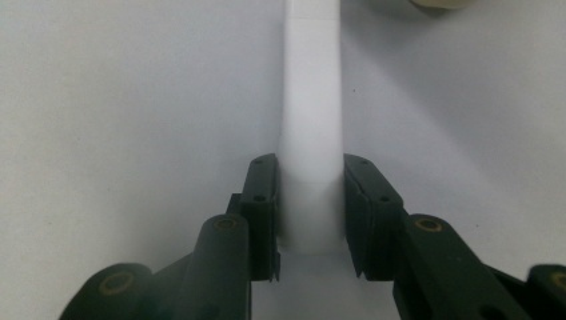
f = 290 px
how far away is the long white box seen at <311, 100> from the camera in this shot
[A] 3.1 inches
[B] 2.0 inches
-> [A] 3.1 inches
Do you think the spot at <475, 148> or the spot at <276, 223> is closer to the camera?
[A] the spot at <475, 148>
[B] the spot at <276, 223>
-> [B] the spot at <276, 223>
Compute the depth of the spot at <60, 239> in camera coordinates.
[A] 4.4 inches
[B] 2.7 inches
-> [A] 4.4 inches
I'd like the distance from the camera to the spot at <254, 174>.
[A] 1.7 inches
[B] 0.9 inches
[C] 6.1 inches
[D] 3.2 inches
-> [D] 3.2 inches
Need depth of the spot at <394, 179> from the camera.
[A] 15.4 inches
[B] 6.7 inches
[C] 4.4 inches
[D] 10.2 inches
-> [C] 4.4 inches
